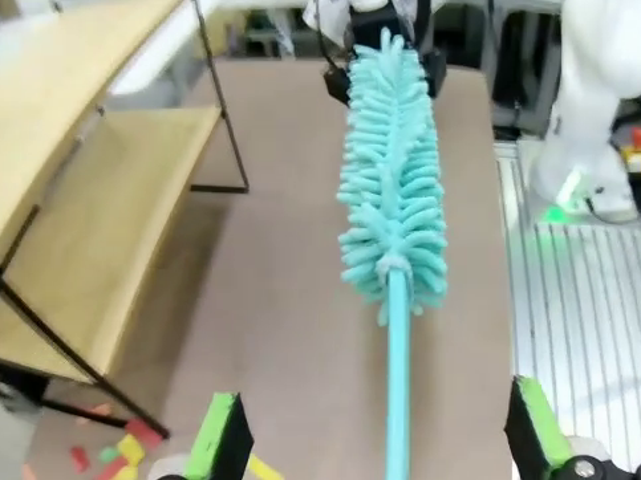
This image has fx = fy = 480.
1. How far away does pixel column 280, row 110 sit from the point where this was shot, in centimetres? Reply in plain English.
Pixel column 280, row 110 lies at roughly 88.8 cm from the camera.
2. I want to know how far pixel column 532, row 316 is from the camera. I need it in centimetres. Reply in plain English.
Relative to the camera, pixel column 532, row 316 sits at a depth of 73.5 cm.
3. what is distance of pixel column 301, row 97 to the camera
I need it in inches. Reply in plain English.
From the viewpoint of this photo, pixel column 301, row 97 is 35.9 in away.
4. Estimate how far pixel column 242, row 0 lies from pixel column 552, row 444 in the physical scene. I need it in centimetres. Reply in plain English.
Going straight from pixel column 552, row 444 to pixel column 242, row 0 covers 208.5 cm.
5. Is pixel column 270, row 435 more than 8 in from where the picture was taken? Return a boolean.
true
